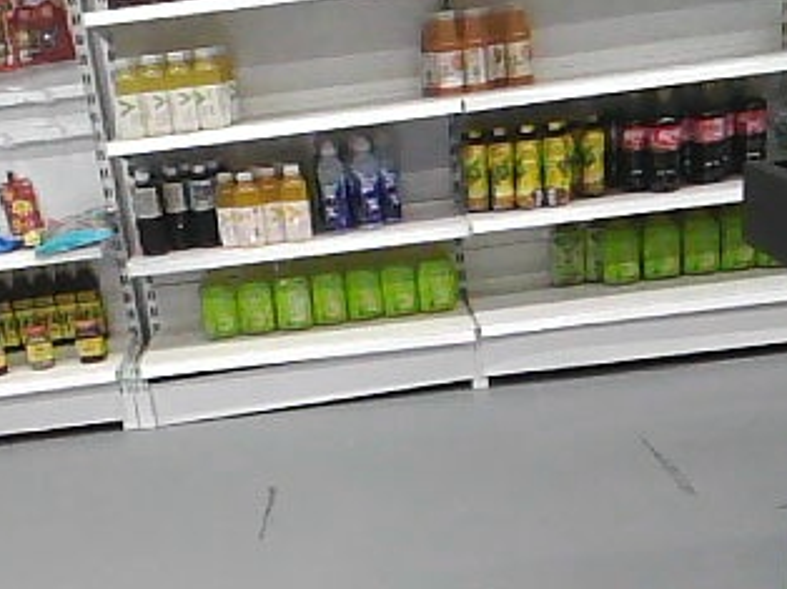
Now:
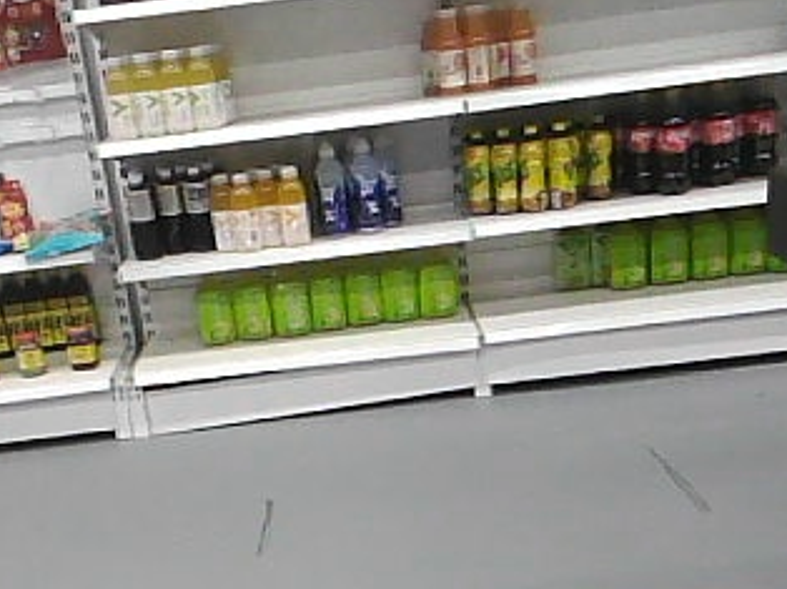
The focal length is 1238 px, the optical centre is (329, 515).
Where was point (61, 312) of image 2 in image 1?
[69, 306]
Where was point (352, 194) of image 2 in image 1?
[352, 191]
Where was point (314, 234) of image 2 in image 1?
[316, 230]
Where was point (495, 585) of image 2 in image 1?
[488, 564]
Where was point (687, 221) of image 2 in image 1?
[679, 218]
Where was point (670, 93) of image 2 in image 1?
[662, 94]
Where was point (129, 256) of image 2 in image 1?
[135, 252]
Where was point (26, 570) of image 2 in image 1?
[37, 552]
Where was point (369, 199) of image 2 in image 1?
[369, 196]
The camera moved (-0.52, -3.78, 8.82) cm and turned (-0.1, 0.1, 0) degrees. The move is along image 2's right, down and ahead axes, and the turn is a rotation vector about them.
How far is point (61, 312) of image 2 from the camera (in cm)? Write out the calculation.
Same point in image 1: (69, 306)
Lens distortion: small
With the camera's turn undone = (69, 306) rotated by (0.1, -0.1, 0) degrees = (67, 304)
Shift in y = 304 - 312 = -8 px, too small to triangulate
Depth ≈ 324.1 cm
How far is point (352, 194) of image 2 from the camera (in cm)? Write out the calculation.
Same point in image 1: (352, 191)
Lens distortion: small
With the camera's turn undone = (352, 191) rotated by (0.1, -0.1, 0) degrees = (350, 189)
Shift in y = 189 - 194 = -5 px, too small to triangulate
Depth ≈ 306.6 cm
